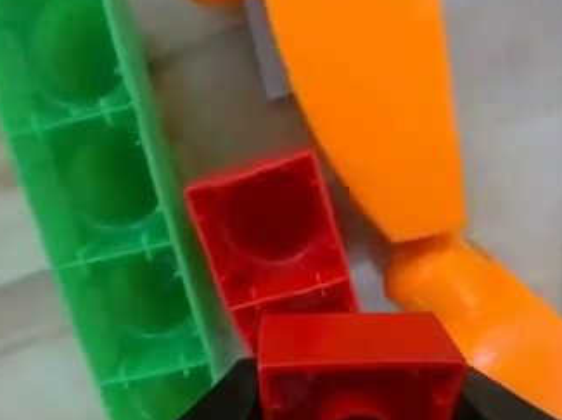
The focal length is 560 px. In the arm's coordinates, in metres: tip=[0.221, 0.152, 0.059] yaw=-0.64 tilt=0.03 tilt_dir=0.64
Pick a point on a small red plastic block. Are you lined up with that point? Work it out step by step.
Small red plastic block: at (360, 370)
Spot straight below the gripper: (350, 379)
Error right in the image ≈ -0.001 m
Error up in the image ≈ 0.014 m
Image right, in the arm's axes = (cos(yaw), sin(yaw)) = (cos(-0.64), sin(-0.64)) = (0.802, -0.597)
Image up, in the arm's axes = (-sin(yaw), cos(yaw)) = (0.597, 0.802)
Move = error right × image right + error up × image up = -0.001 × (0.802, -0.597) + 0.014 × (0.597, 0.802) = (0.008, 0.012) m
New position = tip + move = (0.221, 0.152) + (0.008, 0.012) = (0.229, 0.164) m
Length of the move = √(0.008² + 0.012²) = 0.014 m
Lined up (within 0.02 m)? 0.014 < 0.02, so yes
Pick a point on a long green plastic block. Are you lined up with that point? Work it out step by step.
Long green plastic block: at (49, 23)
Spot straight below the gripper: (350, 379)
Error right in the image ≈ -0.065 m
Error up in the image ≈ 0.069 m
Image right, in the arm's axes = (cos(yaw), sin(yaw)) = (cos(-0.64), sin(-0.64)) = (0.802, -0.597)
Image up, in the arm's axes = (-sin(yaw), cos(yaw)) = (0.597, 0.802)
Move = error right × image right + error up × image up = -0.065 × (0.802, -0.597) + 0.069 × (0.597, 0.802) = (-0.011, 0.094) m
New position = tip + move = (0.221, 0.152) + (-0.011, 0.094) = (0.210, 0.246) m
Length of the move = √((-0.011)² + 0.094²) = 0.095 m
Lined up (within 0.02 m)? 0.095 ≥ 0.02, so no
